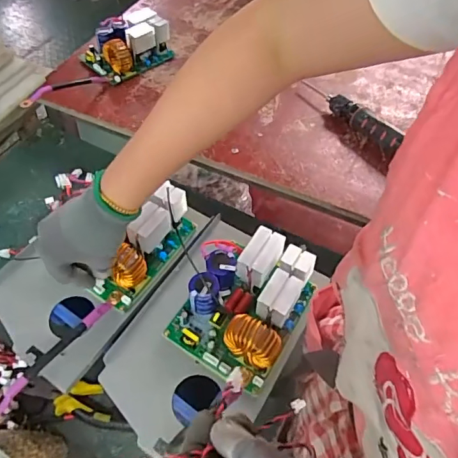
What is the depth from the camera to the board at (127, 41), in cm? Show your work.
Edge pixels: (83, 63), (170, 25)
Physical size across the view: about 18.2 cm
Size in pixels = sqrt((170 - 83)^2 + (63 - 25)^2) = 95 px
Focal length: about 460 px
Depth = focal length * physical size / size in pixels = 460 * 18.2 / 95 = 88.1 cm
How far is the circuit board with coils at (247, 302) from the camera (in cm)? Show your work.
Edge pixels: (277, 232), (204, 367)
Physical size across the view: about 17.2 cm
Size in pixels = sqrt((277 - 204)^2 + (367 - 232)^2) = 153 px
Depth = focal length * physical size / size in pixels = 460 * 17.2 / 153 = 51.7 cm
